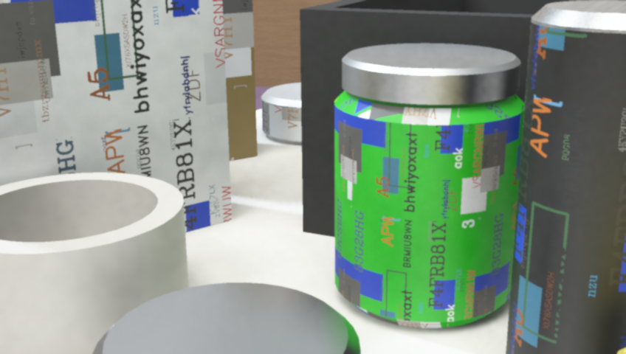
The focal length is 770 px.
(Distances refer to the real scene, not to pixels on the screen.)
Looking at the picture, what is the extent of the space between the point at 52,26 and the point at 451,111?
0.613ft

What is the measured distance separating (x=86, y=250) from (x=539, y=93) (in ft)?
0.548

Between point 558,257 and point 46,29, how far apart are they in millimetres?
243

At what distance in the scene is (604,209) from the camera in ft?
0.765

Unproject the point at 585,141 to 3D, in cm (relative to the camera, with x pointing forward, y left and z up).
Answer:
(23.0, -8.1, 1.1)

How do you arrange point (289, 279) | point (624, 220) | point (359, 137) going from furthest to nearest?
1. point (289, 279)
2. point (359, 137)
3. point (624, 220)

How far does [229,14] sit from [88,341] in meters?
0.291

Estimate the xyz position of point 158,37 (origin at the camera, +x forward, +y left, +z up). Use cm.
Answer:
(38.5, 7.7, 6.9)

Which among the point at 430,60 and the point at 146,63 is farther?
the point at 146,63

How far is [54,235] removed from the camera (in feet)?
1.188

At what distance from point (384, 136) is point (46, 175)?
17.0 centimetres

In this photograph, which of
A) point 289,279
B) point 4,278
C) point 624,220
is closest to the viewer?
point 624,220

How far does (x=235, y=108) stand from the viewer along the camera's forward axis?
0.545 m

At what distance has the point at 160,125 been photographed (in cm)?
39.7

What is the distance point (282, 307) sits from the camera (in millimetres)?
263

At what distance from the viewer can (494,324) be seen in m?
0.322

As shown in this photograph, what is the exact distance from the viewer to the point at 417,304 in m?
0.310

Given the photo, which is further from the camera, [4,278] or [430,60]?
[430,60]

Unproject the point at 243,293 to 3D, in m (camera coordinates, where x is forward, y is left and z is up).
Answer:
(0.273, 0.025, -0.041)

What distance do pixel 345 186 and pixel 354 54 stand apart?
55 mm

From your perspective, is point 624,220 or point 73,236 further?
point 73,236

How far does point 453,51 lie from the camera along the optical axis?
0.327 m

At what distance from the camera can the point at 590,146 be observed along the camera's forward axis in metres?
0.230
